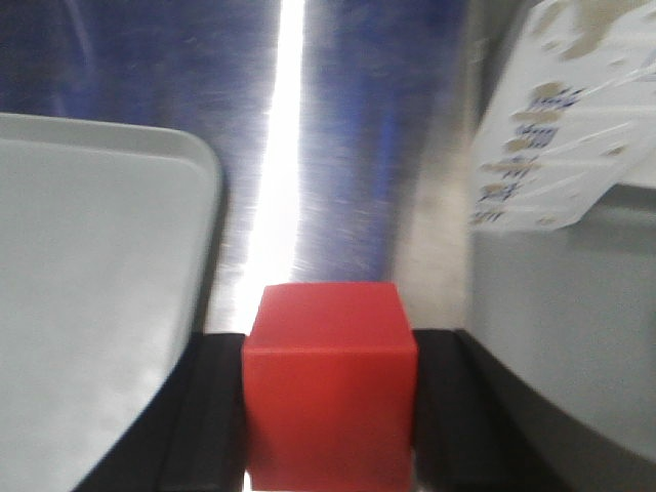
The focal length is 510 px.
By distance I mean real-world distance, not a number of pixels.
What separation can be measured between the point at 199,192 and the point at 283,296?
174mm

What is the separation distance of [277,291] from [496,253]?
101.0cm

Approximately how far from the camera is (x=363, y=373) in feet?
0.321

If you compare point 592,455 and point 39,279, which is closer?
point 592,455

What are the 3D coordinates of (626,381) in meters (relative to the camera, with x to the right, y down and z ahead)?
(0.566, 0.288, 0.981)

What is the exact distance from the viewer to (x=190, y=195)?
27.6cm

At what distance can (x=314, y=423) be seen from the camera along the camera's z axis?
0.100 metres

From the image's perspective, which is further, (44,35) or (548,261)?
(548,261)

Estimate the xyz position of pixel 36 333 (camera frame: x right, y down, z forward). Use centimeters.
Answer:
(-14.0, 5.0, 25.0)

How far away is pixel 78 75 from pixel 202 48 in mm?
74

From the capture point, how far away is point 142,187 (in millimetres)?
277

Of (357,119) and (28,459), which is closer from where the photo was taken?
(28,459)

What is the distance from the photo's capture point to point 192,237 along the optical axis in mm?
268

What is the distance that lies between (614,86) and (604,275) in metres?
0.477

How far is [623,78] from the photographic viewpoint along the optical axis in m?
0.691

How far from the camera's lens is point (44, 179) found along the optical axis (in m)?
0.278

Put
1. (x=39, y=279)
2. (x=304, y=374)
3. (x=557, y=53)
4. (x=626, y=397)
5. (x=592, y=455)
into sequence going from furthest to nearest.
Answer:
(x=626, y=397) > (x=557, y=53) > (x=39, y=279) > (x=304, y=374) > (x=592, y=455)

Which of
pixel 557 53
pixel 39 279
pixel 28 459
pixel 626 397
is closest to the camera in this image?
pixel 28 459

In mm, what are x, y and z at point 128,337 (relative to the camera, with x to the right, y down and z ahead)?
(-96, 52, 249)

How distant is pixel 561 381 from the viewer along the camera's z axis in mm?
984

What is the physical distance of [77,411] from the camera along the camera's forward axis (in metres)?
0.238

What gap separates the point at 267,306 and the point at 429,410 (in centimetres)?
4.1

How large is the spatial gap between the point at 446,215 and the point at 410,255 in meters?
0.031
